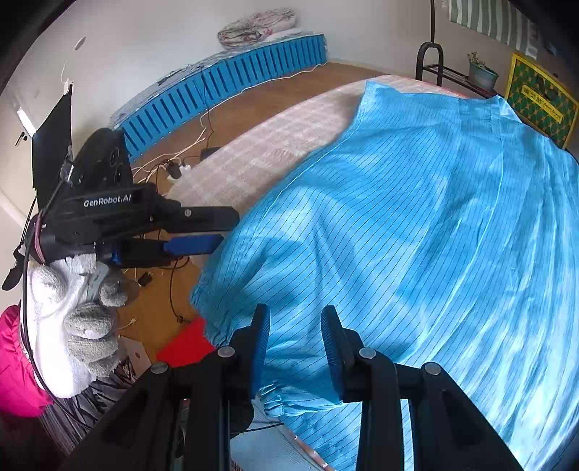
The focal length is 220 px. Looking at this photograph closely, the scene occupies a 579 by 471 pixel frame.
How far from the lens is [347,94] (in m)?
0.362

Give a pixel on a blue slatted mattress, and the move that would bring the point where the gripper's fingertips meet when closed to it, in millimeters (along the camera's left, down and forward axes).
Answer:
(224, 90), offset (440, -1135, 1052)

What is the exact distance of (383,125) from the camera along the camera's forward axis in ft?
0.858

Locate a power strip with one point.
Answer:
(172, 179)

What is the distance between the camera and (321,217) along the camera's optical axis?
0.172 m

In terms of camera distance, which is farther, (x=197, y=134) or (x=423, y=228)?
(x=197, y=134)

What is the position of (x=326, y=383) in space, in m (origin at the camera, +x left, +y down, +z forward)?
(-0.022, 0.076, 0.115)

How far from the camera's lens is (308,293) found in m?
0.148

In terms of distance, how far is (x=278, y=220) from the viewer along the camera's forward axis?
0.549ft

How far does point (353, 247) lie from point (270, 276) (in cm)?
6.2

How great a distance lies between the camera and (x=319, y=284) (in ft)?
0.500

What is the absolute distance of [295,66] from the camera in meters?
1.293

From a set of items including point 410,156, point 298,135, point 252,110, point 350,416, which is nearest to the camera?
point 350,416

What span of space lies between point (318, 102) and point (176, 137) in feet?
3.676

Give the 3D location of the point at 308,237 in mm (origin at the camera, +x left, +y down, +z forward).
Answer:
(-14, -12, 167)

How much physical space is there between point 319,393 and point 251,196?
0.697 feet

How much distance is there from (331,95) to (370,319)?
1.425 feet

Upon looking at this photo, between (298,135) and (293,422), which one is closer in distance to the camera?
(293,422)

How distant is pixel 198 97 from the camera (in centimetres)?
111.4
